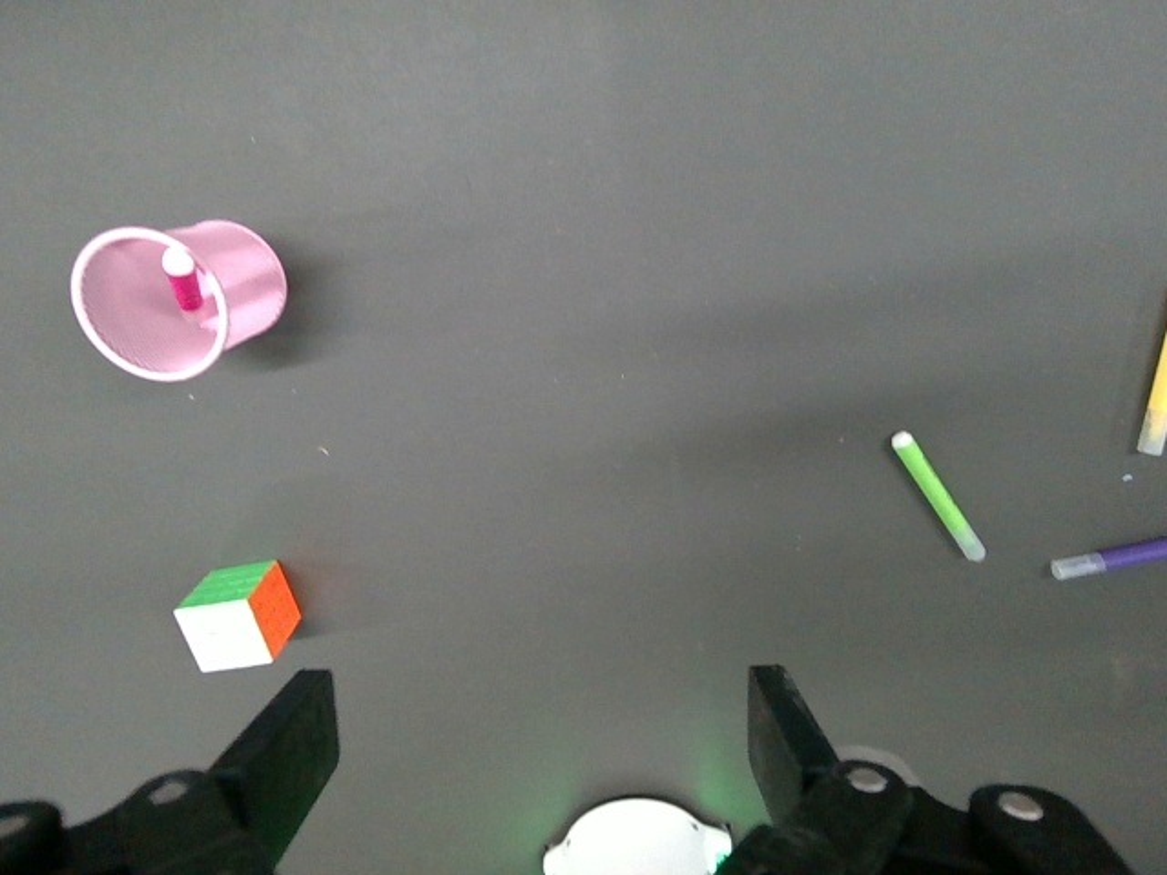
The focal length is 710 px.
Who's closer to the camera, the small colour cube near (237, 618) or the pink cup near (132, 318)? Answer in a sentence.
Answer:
Of the small colour cube near (237, 618) and the pink cup near (132, 318), the lower depth value goes to the pink cup.
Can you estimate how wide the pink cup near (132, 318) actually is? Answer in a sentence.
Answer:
Measured across, the pink cup near (132, 318) comes to 8.7 cm.
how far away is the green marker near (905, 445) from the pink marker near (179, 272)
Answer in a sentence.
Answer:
The estimated distance from the green marker near (905, 445) to the pink marker near (179, 272) is 49.6 cm.
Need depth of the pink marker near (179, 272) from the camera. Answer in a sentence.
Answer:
The image puts the pink marker near (179, 272) at a depth of 39.5 cm.
